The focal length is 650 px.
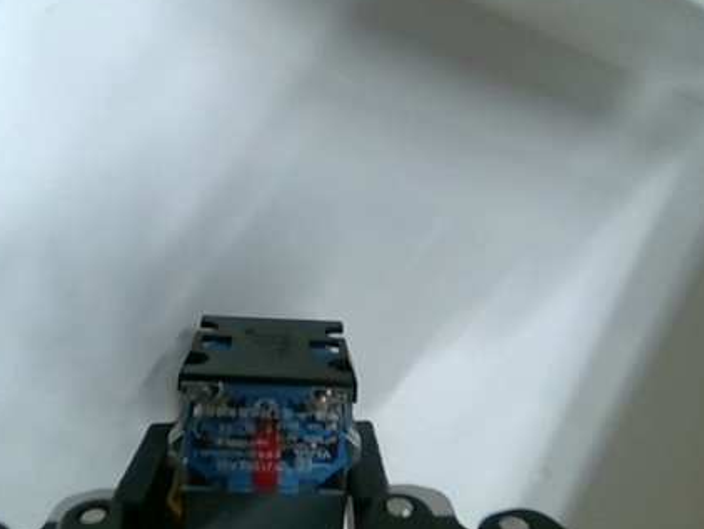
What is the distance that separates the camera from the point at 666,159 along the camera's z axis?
197mm

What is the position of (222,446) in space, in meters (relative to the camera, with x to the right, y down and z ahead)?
(-0.025, 0.035, 0.125)

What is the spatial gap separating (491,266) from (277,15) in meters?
0.093

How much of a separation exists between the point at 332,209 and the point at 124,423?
0.274ft

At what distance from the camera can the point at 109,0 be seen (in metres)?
0.140

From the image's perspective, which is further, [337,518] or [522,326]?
[522,326]

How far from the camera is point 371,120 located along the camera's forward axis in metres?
0.173

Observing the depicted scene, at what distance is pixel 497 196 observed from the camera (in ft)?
0.616

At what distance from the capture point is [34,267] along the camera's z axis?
0.154 metres

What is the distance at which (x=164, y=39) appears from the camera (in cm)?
14.9

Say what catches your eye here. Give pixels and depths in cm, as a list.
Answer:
- red button [267,426]: 12.5 cm
- drawer [267,117]: 16.5 cm

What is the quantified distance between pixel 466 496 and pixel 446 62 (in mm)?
134

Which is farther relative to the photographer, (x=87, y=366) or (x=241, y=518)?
(x=87, y=366)

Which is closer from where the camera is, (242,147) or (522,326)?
(242,147)

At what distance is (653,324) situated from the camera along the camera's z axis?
0.685 ft

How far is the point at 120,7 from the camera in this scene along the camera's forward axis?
5.59 inches

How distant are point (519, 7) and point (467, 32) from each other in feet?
0.059

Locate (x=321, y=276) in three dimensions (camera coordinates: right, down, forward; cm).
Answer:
(-0.9, 0.3, 18.3)
